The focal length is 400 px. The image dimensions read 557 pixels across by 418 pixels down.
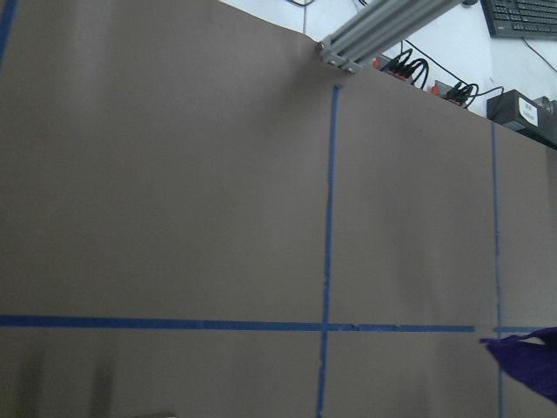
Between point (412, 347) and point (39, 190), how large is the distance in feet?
1.884

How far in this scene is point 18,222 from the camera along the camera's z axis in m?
0.355

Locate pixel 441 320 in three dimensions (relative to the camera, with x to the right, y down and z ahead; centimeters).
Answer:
(28.5, 19.0, 70.9)

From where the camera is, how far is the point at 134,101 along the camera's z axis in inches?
16.64

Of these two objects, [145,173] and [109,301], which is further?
[145,173]

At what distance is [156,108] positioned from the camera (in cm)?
43.6

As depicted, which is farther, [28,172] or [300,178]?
[300,178]

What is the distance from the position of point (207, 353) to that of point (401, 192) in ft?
1.329

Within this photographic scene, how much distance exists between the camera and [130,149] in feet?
1.367

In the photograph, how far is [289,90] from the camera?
546 millimetres

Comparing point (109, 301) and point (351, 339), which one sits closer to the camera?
point (109, 301)

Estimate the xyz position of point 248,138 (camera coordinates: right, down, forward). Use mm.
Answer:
(-38, -90, 502)

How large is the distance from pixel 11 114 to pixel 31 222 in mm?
97

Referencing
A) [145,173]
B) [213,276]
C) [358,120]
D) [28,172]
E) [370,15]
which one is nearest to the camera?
[28,172]

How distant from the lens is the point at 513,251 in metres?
0.863

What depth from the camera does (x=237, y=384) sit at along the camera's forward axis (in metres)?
0.468

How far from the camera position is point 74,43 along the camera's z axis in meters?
0.393

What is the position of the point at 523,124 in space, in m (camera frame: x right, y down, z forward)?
(0.554, -0.196, 0.915)

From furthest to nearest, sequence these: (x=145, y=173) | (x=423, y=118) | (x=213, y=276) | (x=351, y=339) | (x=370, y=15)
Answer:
1. (x=423, y=118)
2. (x=351, y=339)
3. (x=370, y=15)
4. (x=213, y=276)
5. (x=145, y=173)

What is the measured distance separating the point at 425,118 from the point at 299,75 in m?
0.288

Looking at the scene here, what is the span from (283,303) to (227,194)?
15.6 cm

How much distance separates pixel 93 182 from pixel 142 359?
0.183m

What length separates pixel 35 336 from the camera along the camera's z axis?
35.5 centimetres
